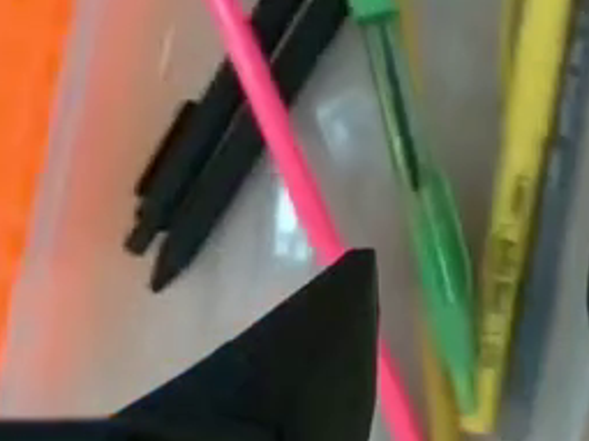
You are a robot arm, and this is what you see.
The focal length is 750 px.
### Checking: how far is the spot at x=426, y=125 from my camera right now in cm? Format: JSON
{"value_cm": 19.0}

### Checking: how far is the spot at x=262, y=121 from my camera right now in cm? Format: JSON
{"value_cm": 18.2}

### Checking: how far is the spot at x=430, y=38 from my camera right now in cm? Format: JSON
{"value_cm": 18.8}

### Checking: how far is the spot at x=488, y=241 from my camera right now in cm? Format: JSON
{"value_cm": 18.2}

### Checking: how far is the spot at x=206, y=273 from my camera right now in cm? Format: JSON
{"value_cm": 21.1}

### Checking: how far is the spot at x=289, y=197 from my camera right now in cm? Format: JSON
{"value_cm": 18.5}

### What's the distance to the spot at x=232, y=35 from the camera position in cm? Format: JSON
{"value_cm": 17.9}

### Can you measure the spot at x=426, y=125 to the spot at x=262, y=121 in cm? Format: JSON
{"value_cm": 4.2}

